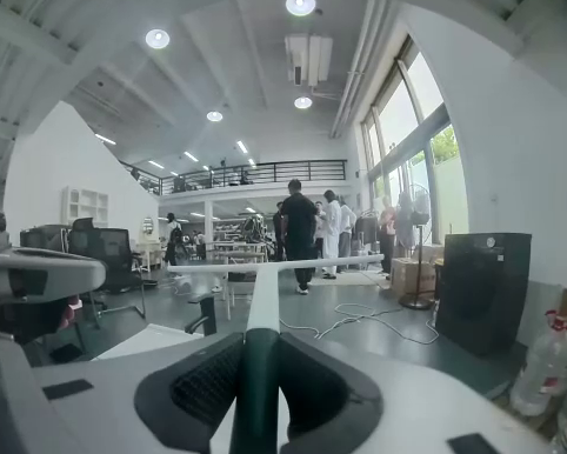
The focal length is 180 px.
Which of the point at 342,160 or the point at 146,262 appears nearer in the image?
the point at 146,262

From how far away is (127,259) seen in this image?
1543 millimetres

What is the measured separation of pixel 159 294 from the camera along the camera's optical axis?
2.184 metres

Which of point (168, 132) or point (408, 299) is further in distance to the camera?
point (168, 132)

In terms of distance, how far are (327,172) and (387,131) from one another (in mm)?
2530

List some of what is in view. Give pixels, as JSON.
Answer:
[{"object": "handle", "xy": [249, 418]}, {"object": "blade", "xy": [293, 264]}]

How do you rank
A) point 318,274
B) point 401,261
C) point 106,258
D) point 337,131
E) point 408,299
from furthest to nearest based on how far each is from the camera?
point 337,131, point 318,274, point 401,261, point 408,299, point 106,258

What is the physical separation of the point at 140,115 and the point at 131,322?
713.0 cm

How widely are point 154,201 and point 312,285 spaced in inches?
197.93

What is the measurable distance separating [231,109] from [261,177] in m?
2.753

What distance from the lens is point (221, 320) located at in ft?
5.156

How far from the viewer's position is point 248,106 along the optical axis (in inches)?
226.70

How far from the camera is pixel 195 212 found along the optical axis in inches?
250.95

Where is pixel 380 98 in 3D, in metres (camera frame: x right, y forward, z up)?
(2.481, 3.794, 3.267)

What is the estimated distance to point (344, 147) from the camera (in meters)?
6.110

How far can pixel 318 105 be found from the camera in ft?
18.097

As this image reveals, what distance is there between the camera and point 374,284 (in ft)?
9.130

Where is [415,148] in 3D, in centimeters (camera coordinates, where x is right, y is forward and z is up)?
(239.7, 277.5, 144.3)
